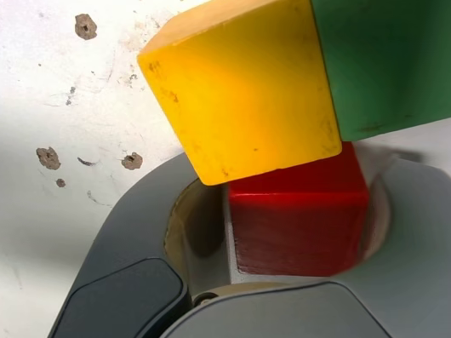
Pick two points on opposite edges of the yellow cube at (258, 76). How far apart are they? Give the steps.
True size: about 4.0 cm
Edges: (157, 101), (323, 61)
Size in the image = sqrt((323 - 157)^2 + (101 - 61)^2) = 171 px
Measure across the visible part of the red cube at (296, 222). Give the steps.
True size: about 4.6 cm
Edges: (235, 245), (369, 197)
Size in the image = sqrt((369 - 235)^2 + (245 - 197)^2) = 142 px
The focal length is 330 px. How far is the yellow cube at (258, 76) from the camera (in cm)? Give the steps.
Distance = focal length * true size / size in the image = 330 * 4.0 / 171 = 7.7 cm
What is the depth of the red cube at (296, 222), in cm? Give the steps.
Distance = focal length * true size / size in the image = 330 * 4.6 / 142 = 10.7 cm
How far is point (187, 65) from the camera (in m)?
0.08
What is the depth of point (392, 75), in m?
0.07
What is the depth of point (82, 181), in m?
0.16
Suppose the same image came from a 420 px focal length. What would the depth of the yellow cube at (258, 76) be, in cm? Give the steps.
Distance = focal length * true size / size in the image = 420 * 4.0 / 171 = 9.8 cm
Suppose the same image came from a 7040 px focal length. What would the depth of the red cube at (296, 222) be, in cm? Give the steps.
Distance = focal length * true size / size in the image = 7040 * 4.6 / 142 = 228.1 cm
